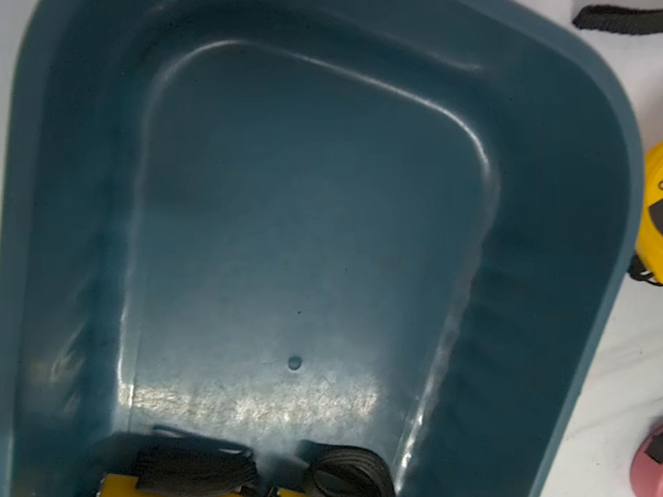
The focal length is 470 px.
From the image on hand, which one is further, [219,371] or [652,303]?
[652,303]

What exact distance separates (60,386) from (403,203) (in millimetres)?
130

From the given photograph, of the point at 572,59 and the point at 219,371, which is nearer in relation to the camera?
the point at 572,59

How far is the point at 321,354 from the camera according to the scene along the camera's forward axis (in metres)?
0.193

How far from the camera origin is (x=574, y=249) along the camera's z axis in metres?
0.152

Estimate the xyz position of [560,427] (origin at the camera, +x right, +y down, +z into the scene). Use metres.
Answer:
(0.077, 0.057, 0.151)

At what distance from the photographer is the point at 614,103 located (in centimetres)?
12.7

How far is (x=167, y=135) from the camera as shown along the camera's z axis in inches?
6.33

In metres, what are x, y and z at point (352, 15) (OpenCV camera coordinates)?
(0.006, -0.058, 0.134)

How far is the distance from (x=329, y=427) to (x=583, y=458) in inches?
6.41

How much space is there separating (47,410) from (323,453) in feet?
0.370

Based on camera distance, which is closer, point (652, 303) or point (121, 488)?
point (121, 488)

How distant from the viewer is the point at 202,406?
0.186 metres

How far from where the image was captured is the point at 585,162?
0.475 ft

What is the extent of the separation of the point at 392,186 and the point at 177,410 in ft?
0.384

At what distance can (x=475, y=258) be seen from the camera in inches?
7.73

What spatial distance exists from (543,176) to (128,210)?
5.55 inches

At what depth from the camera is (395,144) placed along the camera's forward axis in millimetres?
181

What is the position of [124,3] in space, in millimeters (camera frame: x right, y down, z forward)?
(-46, -50, 113)

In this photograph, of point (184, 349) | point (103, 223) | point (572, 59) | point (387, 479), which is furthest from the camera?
point (387, 479)

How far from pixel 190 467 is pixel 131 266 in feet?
0.253

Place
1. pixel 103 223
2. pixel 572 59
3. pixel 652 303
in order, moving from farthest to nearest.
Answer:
pixel 652 303
pixel 103 223
pixel 572 59

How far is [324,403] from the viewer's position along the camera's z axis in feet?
0.654
